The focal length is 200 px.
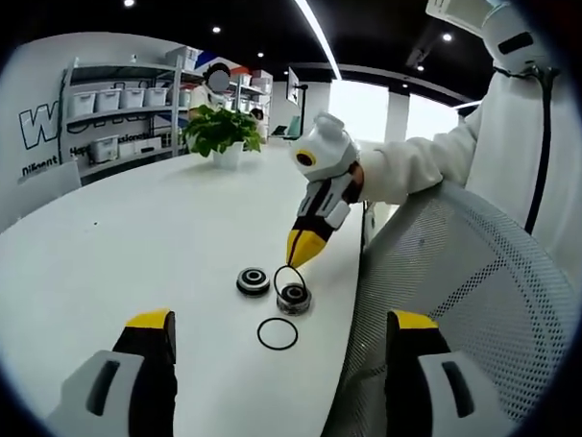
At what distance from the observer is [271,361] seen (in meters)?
0.17

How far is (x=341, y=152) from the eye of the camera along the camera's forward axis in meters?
0.23

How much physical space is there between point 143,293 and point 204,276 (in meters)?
0.10

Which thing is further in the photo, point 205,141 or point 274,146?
point 274,146

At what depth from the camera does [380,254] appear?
0.33 metres

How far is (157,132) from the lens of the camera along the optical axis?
2330 mm

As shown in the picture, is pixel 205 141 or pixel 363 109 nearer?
pixel 205 141

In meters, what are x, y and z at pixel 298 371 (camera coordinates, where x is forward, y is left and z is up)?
(0.157, -0.007, -0.148)

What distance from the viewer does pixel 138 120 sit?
201.6 cm

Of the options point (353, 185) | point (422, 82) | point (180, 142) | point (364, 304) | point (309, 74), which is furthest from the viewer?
point (309, 74)

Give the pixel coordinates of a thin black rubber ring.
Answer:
(291,274)

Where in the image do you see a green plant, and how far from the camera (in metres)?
(218, 132), 0.780 metres

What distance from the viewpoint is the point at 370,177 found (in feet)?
0.90

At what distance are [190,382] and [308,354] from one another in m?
0.12

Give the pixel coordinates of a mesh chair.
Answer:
[456,277]

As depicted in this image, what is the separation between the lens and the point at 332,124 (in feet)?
0.74

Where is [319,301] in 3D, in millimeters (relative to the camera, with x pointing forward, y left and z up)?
(248, -37, -107)

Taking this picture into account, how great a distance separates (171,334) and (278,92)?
6.33 m

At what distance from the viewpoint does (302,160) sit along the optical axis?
10.18 inches

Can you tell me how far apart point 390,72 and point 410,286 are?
5566mm
